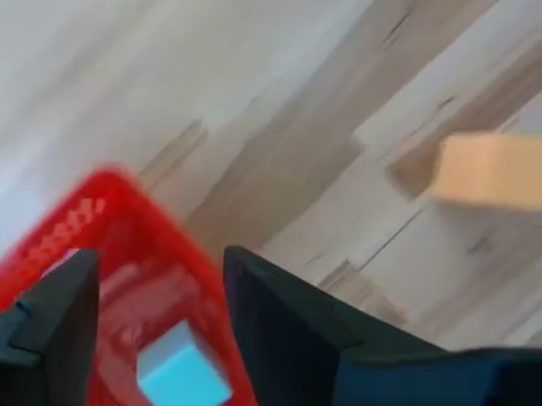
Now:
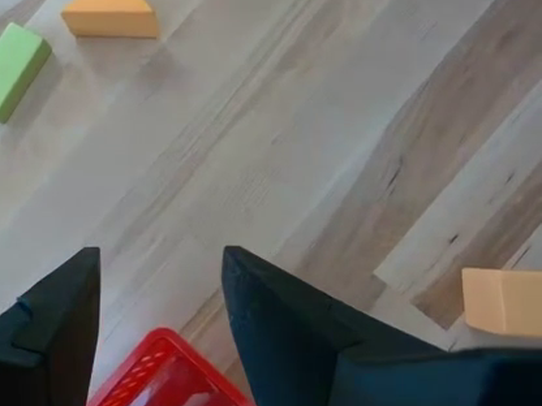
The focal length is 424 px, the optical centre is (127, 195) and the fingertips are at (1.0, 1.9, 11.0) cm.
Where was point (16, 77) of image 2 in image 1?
out of view
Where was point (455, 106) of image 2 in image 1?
out of view
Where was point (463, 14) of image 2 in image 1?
out of view
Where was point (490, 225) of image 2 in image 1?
[487, 92]
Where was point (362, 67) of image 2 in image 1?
out of view
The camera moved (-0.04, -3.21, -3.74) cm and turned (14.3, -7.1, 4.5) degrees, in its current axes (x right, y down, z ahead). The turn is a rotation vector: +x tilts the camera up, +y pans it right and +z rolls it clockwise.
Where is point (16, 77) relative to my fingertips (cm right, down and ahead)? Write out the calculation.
In image 1: out of view, so can't triangulate
Depth ~ 27.5 cm
Right of the camera = (x - centre x) * depth / focal length = (16 - 127) * 27.5 / 424 = -7.2 cm
Down from the camera = (y - centre y) * depth / focal length = (77 - 195) * 27.5 / 424 = -7.7 cm
Offset = (right, down, depth) - fingertips = (-7.2, -7.7, 27.5) - (1.0, 1.9, 11.0) = (-8.2, -9.6, 16.5) cm
Between the fingers? no
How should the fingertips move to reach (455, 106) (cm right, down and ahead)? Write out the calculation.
In image 1: out of view, so can't triangulate
Depth ~ 23.4 cm
Right of the camera ~ 18.4 cm
Down from the camera ~ -5.0 cm
Offset = (right, down, depth) - fingertips = (18.4, -5.0, 23.4) - (1.0, 1.9, 11.0) = (17.4, -6.9, 12.4) cm
Between the fingers? no
